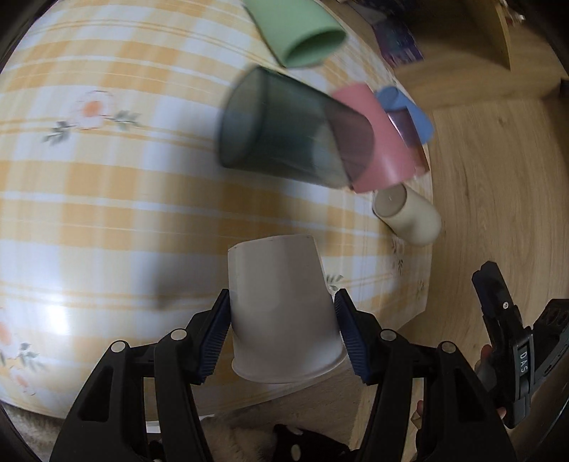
What's the distance from my viewpoint to pixel (x=209, y=235), in mm? No need to be exact. Tell me briefly.
Maybe 133 mm.

Estimate the camera's range to pixel (x=362, y=321). I need it in mm. No need to be exact. Tell me briefly.
81 mm or so.

Length of the straight line joining pixel (x=209, y=235) and pixel (x=326, y=274), in mm? No need to be exact. Tell me briefly.
About 117 mm.

